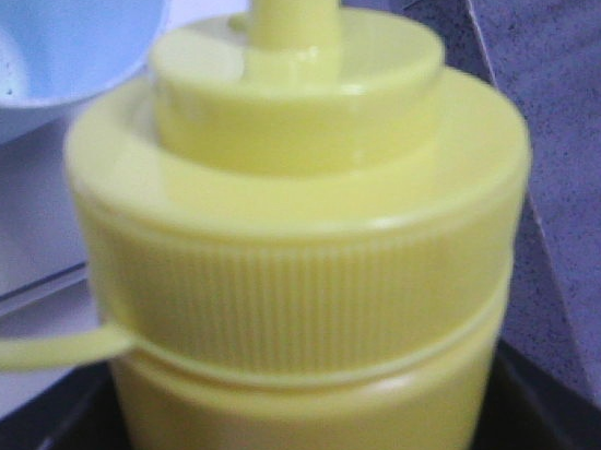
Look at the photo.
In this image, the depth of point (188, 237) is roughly 5.4 cm.
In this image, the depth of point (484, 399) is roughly 8.6 cm.
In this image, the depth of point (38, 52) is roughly 17.1 cm.
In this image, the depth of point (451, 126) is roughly 7.0 cm.
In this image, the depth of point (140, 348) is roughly 6.6 cm.
